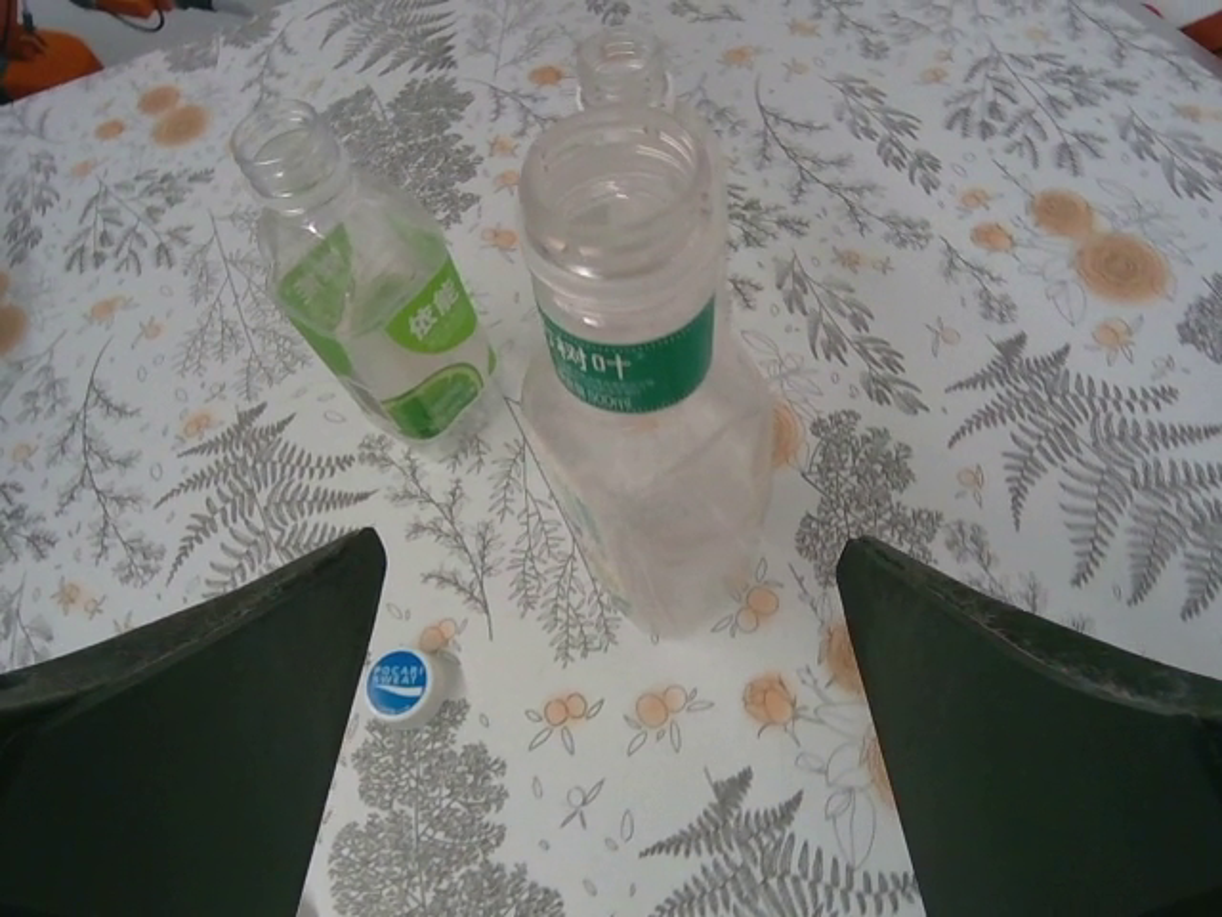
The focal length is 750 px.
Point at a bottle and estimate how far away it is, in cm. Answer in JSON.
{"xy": [363, 277], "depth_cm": 25.5}
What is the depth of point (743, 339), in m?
0.36
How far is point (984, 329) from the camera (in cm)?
34.7
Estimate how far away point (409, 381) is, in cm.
29.6
